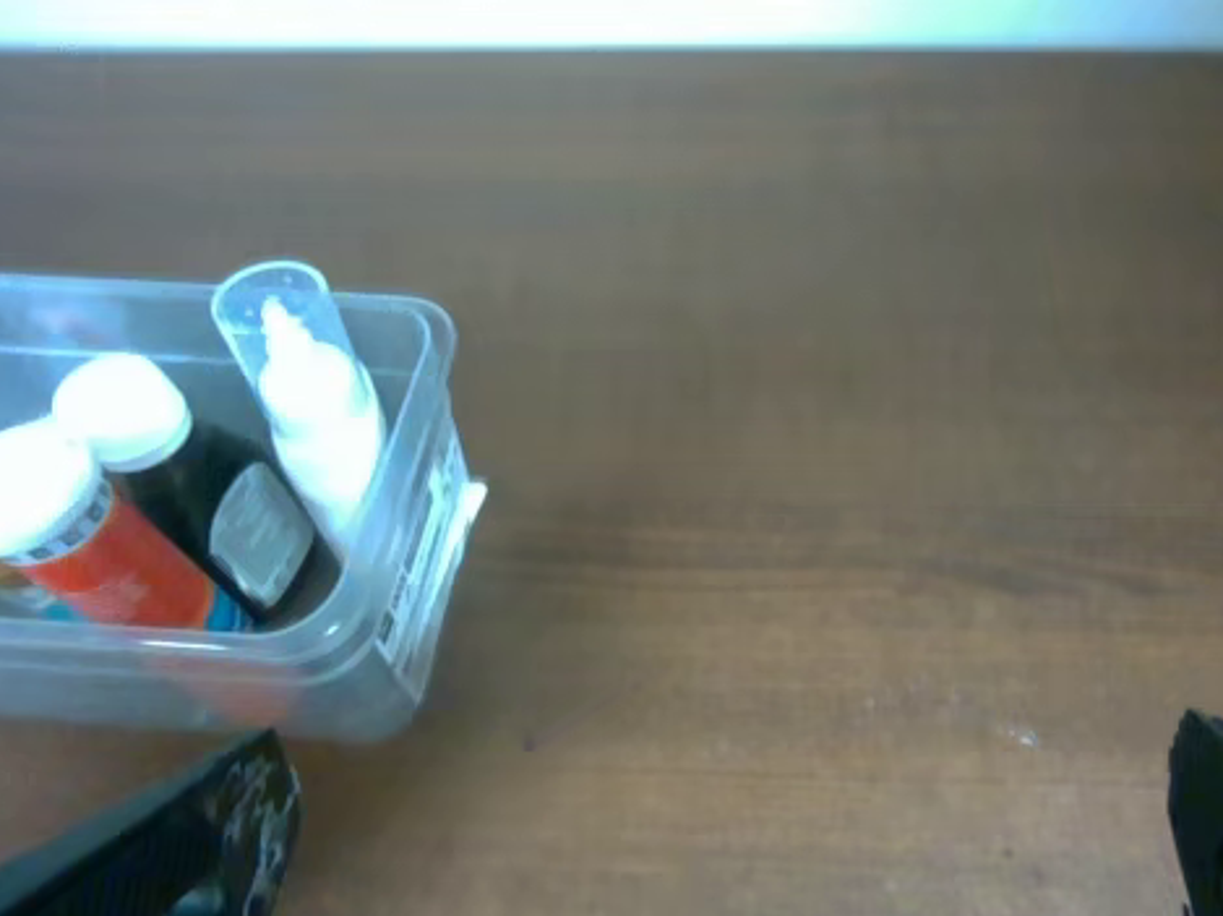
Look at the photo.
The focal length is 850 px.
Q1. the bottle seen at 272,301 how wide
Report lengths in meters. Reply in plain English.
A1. Measured across, the bottle seen at 272,301 comes to 0.031 meters.

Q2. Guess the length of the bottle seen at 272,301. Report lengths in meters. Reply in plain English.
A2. Physically, the bottle seen at 272,301 is about 0.071 meters in length.

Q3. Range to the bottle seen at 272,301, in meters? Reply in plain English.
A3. The distance between the lens and the bottle seen at 272,301 is 0.226 meters.

